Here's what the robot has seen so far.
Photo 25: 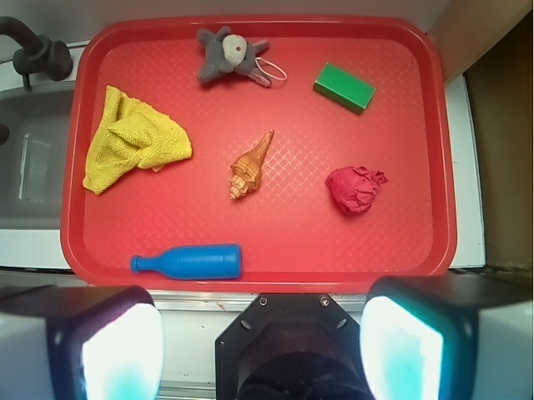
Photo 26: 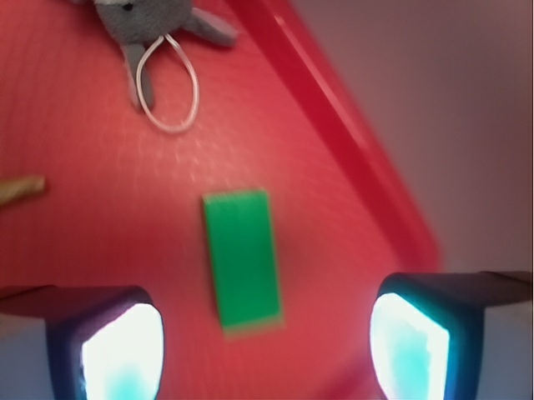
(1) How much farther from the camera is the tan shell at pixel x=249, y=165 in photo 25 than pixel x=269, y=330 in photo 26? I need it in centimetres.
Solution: 13.7 cm
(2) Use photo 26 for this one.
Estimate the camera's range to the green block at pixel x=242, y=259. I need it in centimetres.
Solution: ~14.3 cm
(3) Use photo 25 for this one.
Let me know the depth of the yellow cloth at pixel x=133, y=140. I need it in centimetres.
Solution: ~30.0 cm
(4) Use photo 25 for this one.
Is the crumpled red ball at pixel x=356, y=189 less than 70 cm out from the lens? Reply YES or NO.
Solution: YES
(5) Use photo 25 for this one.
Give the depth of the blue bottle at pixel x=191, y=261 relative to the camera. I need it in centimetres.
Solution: ~27.4 cm
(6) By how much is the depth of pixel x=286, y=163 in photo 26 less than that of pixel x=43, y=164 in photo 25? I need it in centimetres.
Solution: 17.9 cm
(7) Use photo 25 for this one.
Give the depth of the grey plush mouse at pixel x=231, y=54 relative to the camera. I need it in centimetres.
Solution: ~29.8 cm
